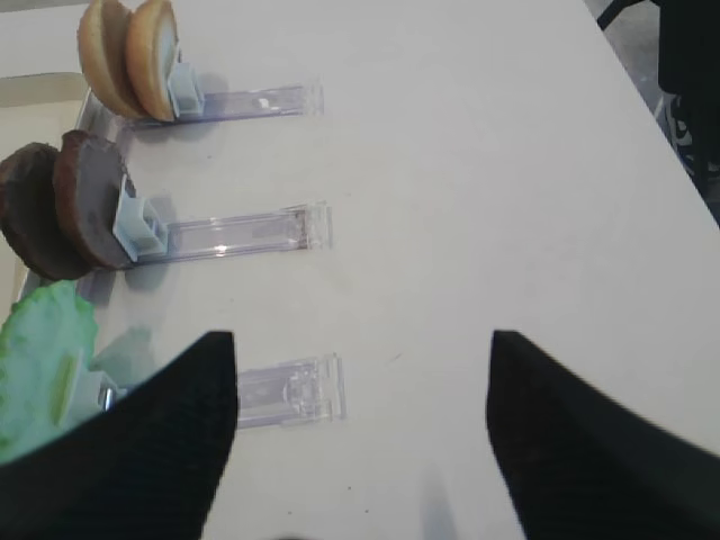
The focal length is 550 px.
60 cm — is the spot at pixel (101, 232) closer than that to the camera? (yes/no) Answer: Yes
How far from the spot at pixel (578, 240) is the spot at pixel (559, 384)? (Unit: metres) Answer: About 0.306 m
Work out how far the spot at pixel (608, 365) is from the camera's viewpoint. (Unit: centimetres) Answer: About 32.3 cm
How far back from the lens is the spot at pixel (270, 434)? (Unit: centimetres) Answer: About 29.9 cm
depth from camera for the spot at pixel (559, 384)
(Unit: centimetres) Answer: About 9.4 cm
